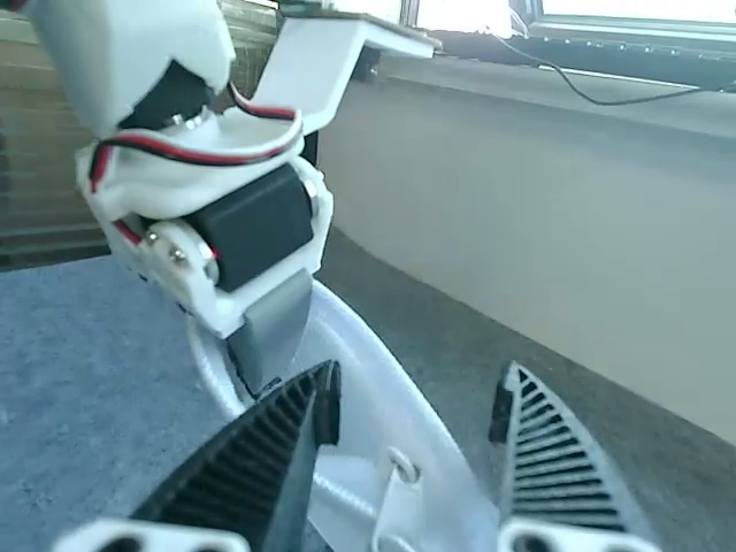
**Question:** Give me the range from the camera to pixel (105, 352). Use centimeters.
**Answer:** 42.8 cm.

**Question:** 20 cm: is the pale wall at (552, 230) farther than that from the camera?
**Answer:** Yes.

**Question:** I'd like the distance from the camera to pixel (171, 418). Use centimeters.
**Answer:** 36.9 cm.

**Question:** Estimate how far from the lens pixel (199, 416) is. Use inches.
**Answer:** 14.7 in.

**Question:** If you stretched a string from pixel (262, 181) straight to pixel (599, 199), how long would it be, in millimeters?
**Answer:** 412 mm.

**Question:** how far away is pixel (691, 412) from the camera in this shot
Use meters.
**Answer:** 0.455 m.

